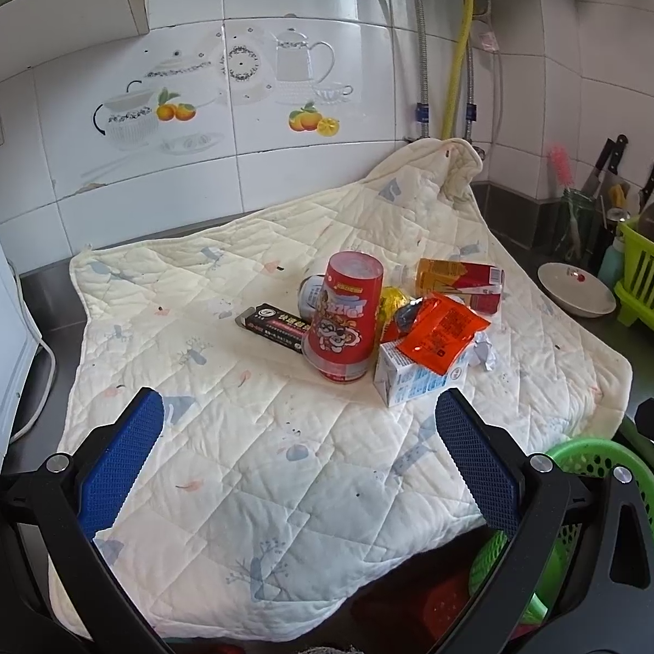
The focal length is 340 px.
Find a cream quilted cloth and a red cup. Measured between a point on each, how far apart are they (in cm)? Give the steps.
Cream quilted cloth: pixel (280, 489), depth ≈ 28.2 cm
Red cup: pixel (338, 343), depth ≈ 35.1 cm
Offset across the image ≈ 14.5 cm
Depth offset = 35.1 − 28.2 = 6.9 cm
Distance = √(offset across the image² + depth offset²) = √(14.5² + 6.9²) = 16.1 cm
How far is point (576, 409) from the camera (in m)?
0.307
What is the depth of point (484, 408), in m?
0.336
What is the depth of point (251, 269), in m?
0.594
